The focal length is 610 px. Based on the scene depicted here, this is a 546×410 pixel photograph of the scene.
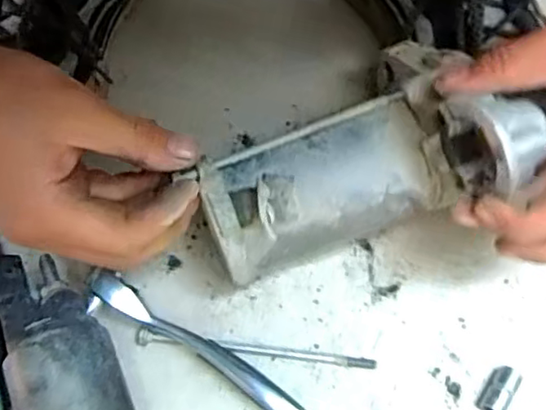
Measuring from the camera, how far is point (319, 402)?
1.038 ft

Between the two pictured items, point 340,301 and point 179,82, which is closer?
point 340,301

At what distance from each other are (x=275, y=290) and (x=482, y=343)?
114 millimetres

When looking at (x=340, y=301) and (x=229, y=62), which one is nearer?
(x=340, y=301)

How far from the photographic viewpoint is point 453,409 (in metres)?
0.321

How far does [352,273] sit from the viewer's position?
0.355m

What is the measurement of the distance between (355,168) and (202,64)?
0.187 meters

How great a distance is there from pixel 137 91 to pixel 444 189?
0.219 meters

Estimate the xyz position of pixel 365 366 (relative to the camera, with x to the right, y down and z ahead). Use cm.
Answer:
(4.8, 8.5, 32.5)

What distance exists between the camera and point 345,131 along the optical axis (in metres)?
0.304

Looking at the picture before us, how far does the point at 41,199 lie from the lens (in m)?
0.246

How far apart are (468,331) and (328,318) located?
0.249ft

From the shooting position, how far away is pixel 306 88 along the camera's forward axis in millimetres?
421

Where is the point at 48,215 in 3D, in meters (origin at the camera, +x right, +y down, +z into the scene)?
(-0.094, 0.004, 0.248)

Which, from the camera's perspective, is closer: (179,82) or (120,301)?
(120,301)

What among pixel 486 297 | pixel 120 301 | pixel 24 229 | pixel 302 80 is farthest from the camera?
pixel 302 80

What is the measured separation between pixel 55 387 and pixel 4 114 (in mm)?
120

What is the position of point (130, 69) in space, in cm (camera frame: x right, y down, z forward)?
(-10.1, -9.6, 42.8)

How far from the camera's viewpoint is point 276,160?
0.300m

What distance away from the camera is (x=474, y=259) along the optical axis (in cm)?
36.5

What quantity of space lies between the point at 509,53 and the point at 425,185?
0.230ft

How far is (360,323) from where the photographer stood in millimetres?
341

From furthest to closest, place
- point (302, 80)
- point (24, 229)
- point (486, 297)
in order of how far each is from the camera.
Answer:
point (302, 80) > point (486, 297) > point (24, 229)
